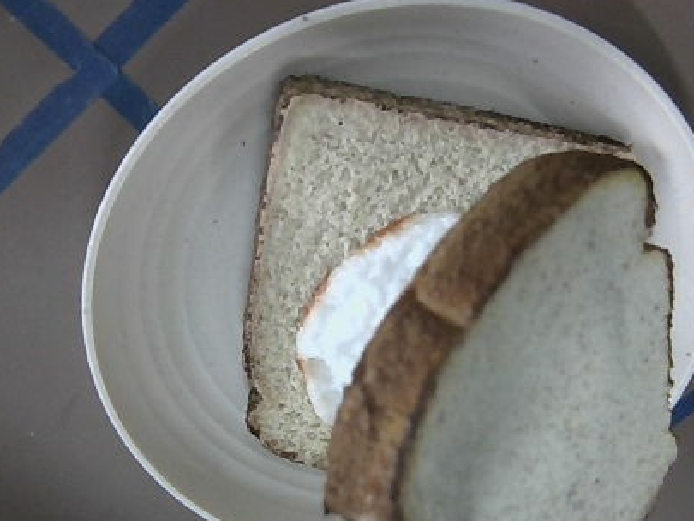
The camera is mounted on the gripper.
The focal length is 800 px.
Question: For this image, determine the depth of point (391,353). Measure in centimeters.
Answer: Looks like 13.8 centimeters.

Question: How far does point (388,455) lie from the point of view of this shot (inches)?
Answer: About 5.3 inches.

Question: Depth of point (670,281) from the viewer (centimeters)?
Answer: Around 17.2 centimeters.

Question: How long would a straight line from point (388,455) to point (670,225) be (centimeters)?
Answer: Estimated: 15.6 centimeters.

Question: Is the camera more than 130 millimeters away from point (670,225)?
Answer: yes

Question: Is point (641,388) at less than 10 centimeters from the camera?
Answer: no

